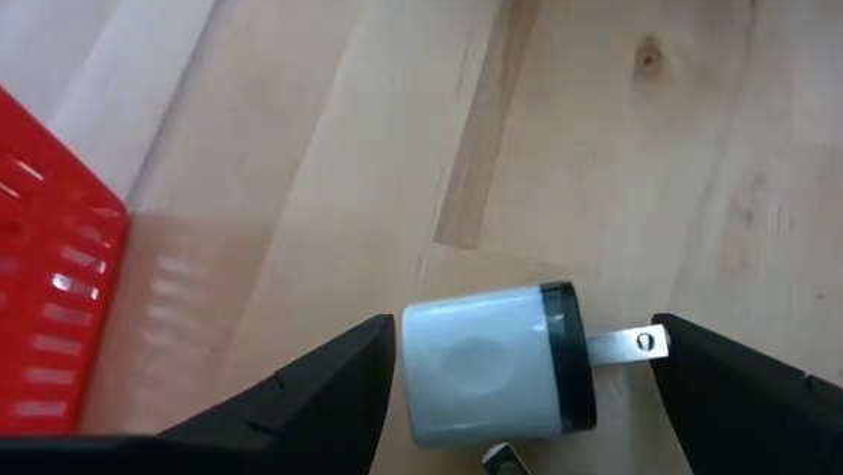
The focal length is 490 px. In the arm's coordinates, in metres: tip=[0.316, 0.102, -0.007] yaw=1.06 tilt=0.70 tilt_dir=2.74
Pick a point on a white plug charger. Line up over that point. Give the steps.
White plug charger: at (486, 366)
Spot straight below the gripper: (527, 331)
Error right in the image ≈ -0.007 m
Error up in the image ≈ -0.010 m
Image right, in the arm's axes = (cos(yaw), sin(yaw)) = (cos(1.06), sin(1.06)) = (0.489, 0.872)
Image up, in the arm's axes = (-sin(yaw), cos(yaw)) = (-0.872, 0.489)
Move = error right · image right + error up · image up = -0.007 · (0.489, 0.872) + (-0.010) · (-0.872, 0.489) = (0.005, -0.011) m
Target = tip + move = (0.316, 0.102) + (0.005, -0.011) = (0.321, 0.091) m
Distance to move = √(0.005² + (-0.011)²) = 0.012 m
Lined up before the move (within 0.02 m)? 0.012 < 0.02, so yes
